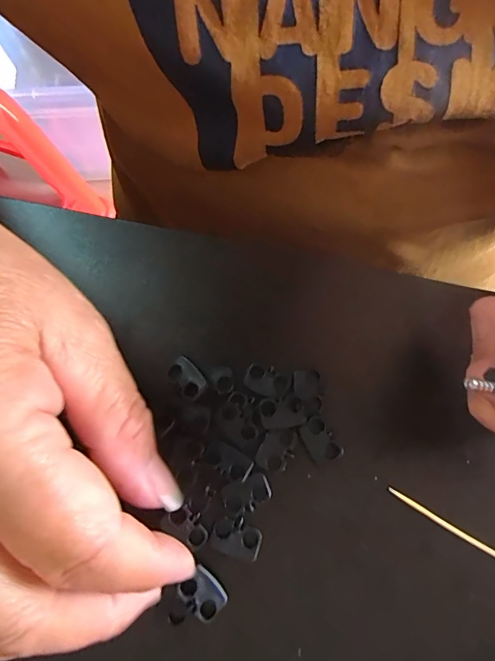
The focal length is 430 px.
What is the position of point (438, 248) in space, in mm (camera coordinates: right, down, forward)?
(99, -42, 221)

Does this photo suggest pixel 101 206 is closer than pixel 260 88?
No

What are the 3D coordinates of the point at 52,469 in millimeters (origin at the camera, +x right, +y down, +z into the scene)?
(-42, 30, 93)

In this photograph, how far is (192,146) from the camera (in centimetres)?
19.8

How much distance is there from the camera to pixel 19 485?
0.289 feet

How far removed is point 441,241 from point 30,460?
20.7 centimetres

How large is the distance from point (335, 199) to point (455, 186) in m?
0.06

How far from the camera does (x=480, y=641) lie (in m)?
0.16

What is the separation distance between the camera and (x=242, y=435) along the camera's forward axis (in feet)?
0.52

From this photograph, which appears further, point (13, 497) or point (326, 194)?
point (326, 194)

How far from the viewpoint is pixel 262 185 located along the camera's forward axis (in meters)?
0.21

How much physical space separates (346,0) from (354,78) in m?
0.02

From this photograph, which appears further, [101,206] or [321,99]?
[101,206]

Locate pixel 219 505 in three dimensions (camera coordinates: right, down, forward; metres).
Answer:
(-0.010, 0.063, 0.155)

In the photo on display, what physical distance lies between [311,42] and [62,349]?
0.13 m

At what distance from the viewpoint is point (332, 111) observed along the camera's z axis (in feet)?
0.51

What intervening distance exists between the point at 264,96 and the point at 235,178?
57 mm

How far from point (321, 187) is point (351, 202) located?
0.63 inches

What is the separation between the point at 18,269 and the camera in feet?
0.37

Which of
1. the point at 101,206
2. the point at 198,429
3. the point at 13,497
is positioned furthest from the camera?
the point at 101,206

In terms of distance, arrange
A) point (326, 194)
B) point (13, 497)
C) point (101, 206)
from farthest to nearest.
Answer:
point (101, 206) > point (326, 194) > point (13, 497)

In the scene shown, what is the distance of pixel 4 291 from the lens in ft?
0.34

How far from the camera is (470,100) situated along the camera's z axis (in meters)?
0.15
